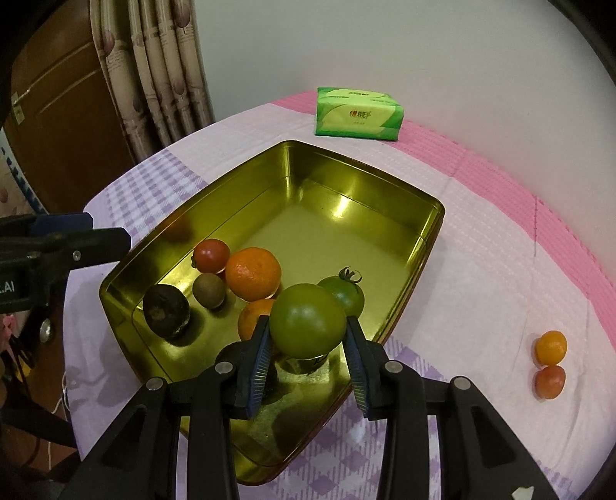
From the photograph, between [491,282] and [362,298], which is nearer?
[362,298]

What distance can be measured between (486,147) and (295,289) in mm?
441

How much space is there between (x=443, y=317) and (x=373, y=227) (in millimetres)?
104

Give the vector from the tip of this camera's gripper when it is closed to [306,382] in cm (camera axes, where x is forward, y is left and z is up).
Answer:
(1.1, 0.1, -4.3)

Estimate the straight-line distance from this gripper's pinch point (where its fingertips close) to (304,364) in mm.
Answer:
38

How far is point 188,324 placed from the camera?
16.4 cm

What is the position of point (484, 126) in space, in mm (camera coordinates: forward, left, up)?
(281, -314, 238)

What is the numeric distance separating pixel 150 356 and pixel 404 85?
1.829ft

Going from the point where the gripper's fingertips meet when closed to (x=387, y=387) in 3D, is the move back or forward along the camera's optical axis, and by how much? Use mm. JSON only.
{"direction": "back", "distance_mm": 59}

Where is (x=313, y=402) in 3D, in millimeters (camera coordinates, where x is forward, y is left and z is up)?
(133, -5, -91)

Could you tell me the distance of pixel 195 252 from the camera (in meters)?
0.17

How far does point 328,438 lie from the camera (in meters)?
0.12

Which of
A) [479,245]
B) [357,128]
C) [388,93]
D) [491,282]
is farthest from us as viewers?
[388,93]

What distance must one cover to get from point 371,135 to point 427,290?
0.26 meters

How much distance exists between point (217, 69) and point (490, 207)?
1031 millimetres

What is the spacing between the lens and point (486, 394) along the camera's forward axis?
122 millimetres

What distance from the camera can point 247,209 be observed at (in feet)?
0.76

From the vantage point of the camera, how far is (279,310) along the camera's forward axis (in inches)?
4.14

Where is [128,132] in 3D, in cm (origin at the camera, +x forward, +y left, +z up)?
(68.0, 75.9, 54.6)

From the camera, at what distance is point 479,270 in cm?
18.7

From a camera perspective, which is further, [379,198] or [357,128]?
[357,128]

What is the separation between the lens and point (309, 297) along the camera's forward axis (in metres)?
0.10

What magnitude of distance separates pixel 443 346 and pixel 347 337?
3.87 inches

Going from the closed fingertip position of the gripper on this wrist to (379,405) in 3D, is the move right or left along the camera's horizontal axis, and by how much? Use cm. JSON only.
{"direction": "right", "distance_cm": 2.2}

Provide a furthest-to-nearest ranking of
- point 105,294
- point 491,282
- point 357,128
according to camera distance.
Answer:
point 357,128, point 491,282, point 105,294

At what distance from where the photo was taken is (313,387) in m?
0.14

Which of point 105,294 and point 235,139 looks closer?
point 105,294
